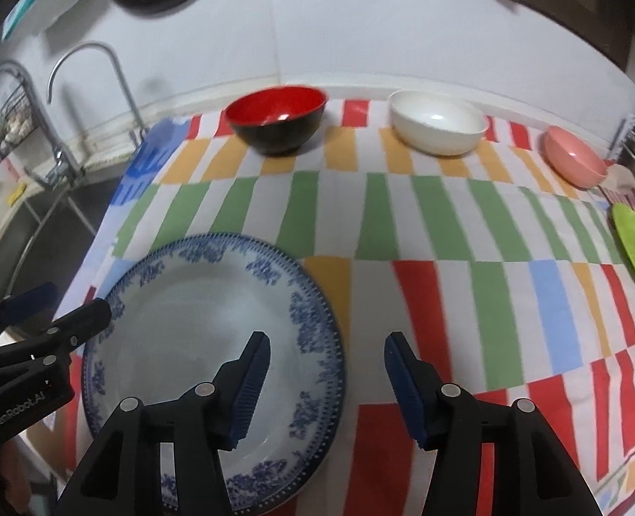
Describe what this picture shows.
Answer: A blue-and-white patterned plate and several bowls sit on a colorful striped cloth beside a kitchen sink, with black gripper fingers in the foreground.
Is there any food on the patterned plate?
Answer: No, the plate is empty.
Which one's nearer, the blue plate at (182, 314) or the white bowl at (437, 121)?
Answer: the blue plate
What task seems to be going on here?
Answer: A gripper seems to be about to handle or arrange dishes on a cloth-covered kitchen counter.
